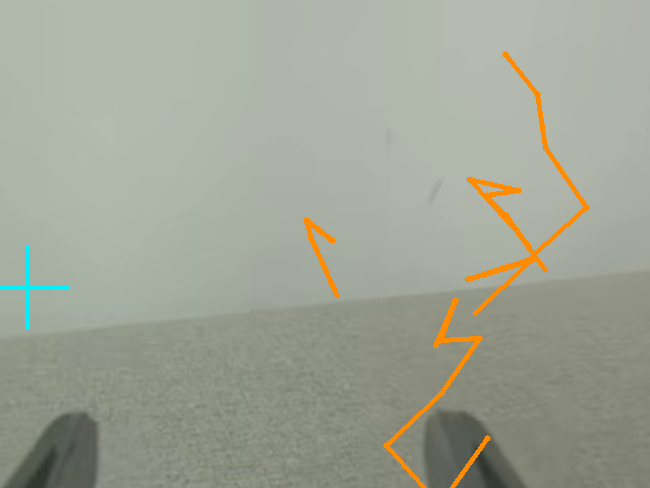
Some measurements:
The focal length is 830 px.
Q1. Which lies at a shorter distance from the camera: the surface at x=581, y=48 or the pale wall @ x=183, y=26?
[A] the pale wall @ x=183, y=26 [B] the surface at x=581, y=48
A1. A

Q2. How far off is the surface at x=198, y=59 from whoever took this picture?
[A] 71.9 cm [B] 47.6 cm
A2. B

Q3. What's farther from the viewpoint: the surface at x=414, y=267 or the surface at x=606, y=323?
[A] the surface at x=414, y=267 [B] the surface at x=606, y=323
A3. A

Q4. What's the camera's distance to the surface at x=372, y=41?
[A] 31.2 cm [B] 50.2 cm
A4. B

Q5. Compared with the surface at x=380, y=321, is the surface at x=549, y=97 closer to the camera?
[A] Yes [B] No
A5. B

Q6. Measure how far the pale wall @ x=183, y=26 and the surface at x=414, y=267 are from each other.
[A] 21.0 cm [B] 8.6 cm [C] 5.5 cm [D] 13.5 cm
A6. A

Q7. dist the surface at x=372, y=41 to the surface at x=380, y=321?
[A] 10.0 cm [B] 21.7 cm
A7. B

